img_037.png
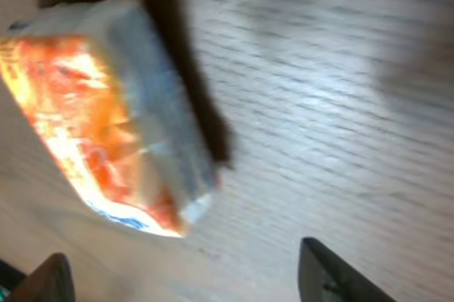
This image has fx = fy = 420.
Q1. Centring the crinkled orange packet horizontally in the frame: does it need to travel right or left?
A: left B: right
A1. B: right

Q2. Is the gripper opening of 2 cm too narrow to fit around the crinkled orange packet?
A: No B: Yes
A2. B: Yes

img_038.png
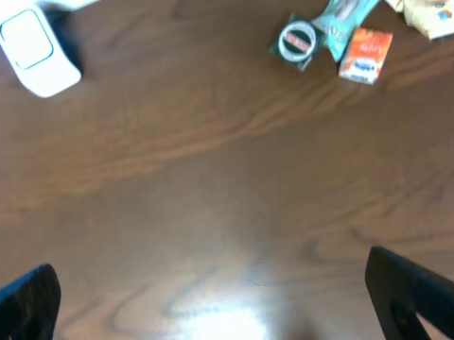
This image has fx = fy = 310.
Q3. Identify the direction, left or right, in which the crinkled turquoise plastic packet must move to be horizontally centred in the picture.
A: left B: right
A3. A: left

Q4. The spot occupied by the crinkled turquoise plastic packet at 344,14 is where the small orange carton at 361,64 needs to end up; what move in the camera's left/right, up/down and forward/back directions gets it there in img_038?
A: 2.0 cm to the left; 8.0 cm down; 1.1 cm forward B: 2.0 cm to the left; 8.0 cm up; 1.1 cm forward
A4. B: 2.0 cm to the left; 8.0 cm up; 1.1 cm forward

